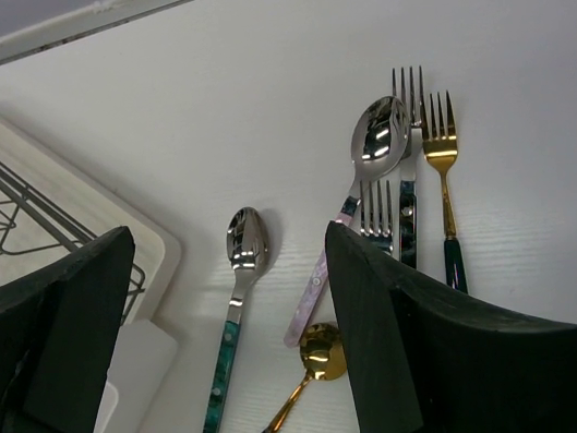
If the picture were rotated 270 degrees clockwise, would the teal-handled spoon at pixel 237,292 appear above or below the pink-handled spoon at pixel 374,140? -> Below.
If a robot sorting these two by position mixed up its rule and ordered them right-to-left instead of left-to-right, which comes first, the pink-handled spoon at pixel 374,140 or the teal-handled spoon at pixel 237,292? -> The pink-handled spoon.
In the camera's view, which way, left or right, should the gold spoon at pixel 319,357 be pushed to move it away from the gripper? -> Right.
